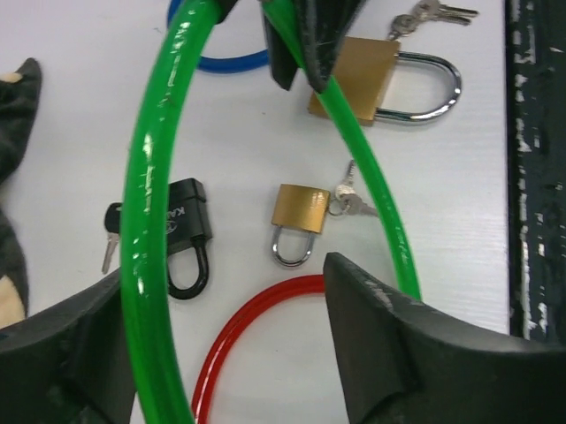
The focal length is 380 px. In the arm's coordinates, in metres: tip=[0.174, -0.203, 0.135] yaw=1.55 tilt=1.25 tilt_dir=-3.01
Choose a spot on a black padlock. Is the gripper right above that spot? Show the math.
Black padlock: at (187, 223)
Where the gripper would land: (239, 260)
Gap right in the image: about -0.088 m
Gap up in the image: about 0.056 m
Image right, in the arm's axes = (cos(yaw), sin(yaw)) = (cos(1.55), sin(1.55)) = (0.021, 1.000)
Image up, in the arm's axes = (-sin(yaw), cos(yaw)) = (-1.000, 0.021)
Move = gap right * image right + gap up * image up = -0.088 * (0.021, 1.000) + 0.056 * (-1.000, 0.021) = (-0.058, -0.087) m
Goal = tip + move = (0.174, -0.203) + (-0.058, -0.087) = (0.116, -0.290) m
Length of the move = sqrt((-0.058)^2 + (-0.087)^2) = 0.105 m
Lined up (within 0.02 m)? 0.105 >= 0.02, so no
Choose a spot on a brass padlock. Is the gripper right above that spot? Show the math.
Brass padlock: at (300, 212)
Where the gripper would land: (239, 260)
Gap right in the image: about -0.005 m (as if seen from straight overhead; perspective puts the point's pixel right of the landing spot)
Gap up in the image: about 0.058 m
Image right, in the arm's axes = (cos(yaw), sin(yaw)) = (cos(1.55), sin(1.55)) = (0.021, 1.000)
Image up, in the arm's axes = (-sin(yaw), cos(yaw)) = (-1.000, 0.021)
Move = gap right * image right + gap up * image up = -0.005 * (0.021, 1.000) + 0.058 * (-1.000, 0.021) = (-0.058, -0.004) m
Goal = tip + move = (0.174, -0.203) + (-0.058, -0.004) = (0.116, -0.207) m
Length of the move = sqrt((-0.058)^2 + (-0.004)^2) = 0.058 m
Lined up (within 0.02 m)? 0.058 >= 0.02, so no
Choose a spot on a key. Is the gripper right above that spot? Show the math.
Key: at (403, 26)
Where the gripper would land: (239, 260)
Gap right in the image: about 0.082 m
Gap up in the image: about 0.203 m
Image right, in the arm's axes = (cos(yaw), sin(yaw)) = (cos(1.55), sin(1.55)) = (0.021, 1.000)
Image up, in the arm's axes = (-sin(yaw), cos(yaw)) = (-1.000, 0.021)
Move = gap right * image right + gap up * image up = 0.082 * (0.021, 1.000) + 0.203 * (-1.000, 0.021) = (-0.201, 0.086) m
Goal = tip + move = (0.174, -0.203) + (-0.201, 0.086) = (-0.027, -0.117) m
Length of the move = sqrt((-0.201)^2 + 0.086^2) = 0.219 m
Lined up (within 0.02 m)? 0.219 >= 0.02, so no
